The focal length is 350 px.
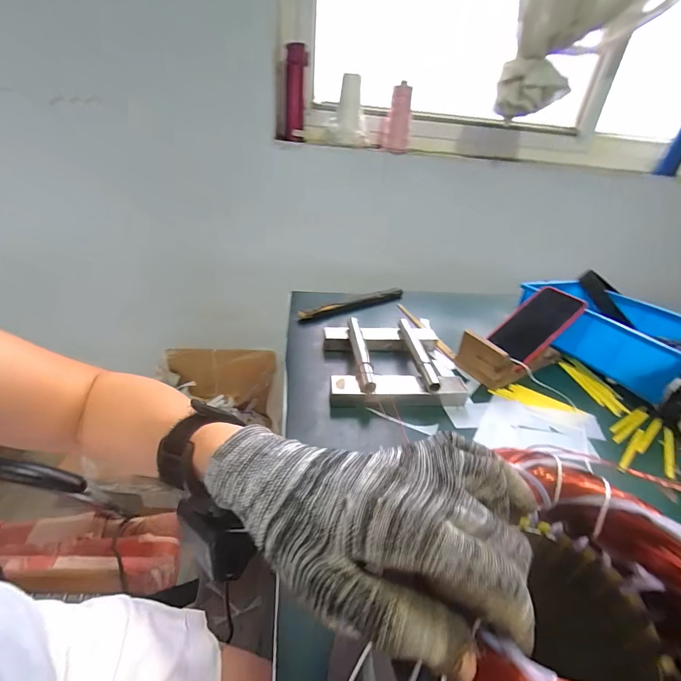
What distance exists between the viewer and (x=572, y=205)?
4.356 ft

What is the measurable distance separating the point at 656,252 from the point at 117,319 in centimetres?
206.6

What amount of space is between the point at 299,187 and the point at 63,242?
86.1 centimetres

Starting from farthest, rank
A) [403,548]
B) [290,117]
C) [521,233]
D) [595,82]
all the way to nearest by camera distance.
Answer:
[521,233]
[595,82]
[290,117]
[403,548]

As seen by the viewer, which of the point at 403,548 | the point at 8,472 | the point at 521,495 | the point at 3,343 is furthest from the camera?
the point at 8,472

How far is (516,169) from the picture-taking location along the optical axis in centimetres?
118.6

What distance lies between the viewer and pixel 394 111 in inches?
37.78

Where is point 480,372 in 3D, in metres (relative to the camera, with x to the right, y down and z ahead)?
(0.219, 0.051, 0.551)

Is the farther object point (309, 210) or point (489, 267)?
point (489, 267)

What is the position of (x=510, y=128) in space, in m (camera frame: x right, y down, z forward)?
(0.526, -0.655, 1.085)

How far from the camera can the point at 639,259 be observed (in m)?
1.460

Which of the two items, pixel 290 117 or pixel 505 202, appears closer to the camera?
pixel 290 117

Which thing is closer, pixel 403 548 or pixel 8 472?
pixel 403 548

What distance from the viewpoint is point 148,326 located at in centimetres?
118.4

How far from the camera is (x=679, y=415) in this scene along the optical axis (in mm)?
497

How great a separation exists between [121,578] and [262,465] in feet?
1.489

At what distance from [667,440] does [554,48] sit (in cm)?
102.7

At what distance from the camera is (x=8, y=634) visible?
0.295m

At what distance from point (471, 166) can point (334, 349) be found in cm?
93.9

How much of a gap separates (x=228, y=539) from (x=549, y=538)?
0.185 metres

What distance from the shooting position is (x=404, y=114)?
0.966m

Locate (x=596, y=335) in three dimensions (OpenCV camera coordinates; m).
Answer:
(0.413, -0.008, 0.565)

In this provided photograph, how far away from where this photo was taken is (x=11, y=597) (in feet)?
1.086
